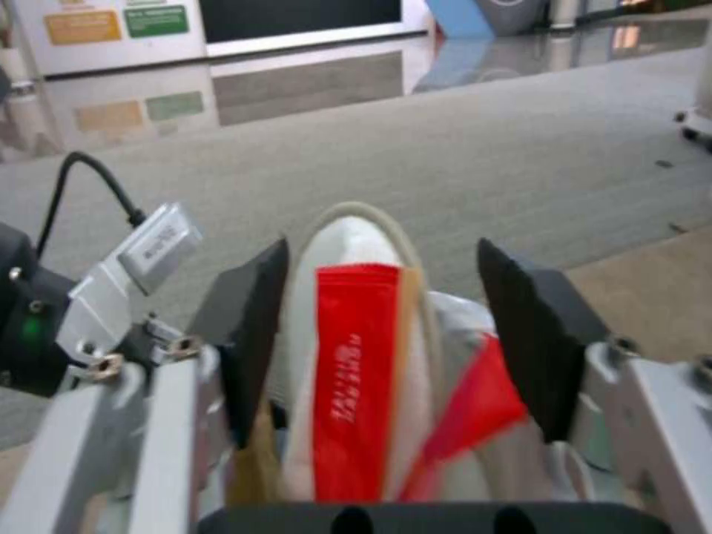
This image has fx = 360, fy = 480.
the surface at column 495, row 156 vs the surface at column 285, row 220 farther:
the surface at column 495, row 156
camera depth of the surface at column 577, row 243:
1.03 meters
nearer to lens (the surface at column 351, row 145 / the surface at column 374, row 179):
the surface at column 374, row 179
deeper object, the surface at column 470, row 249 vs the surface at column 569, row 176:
the surface at column 569, row 176
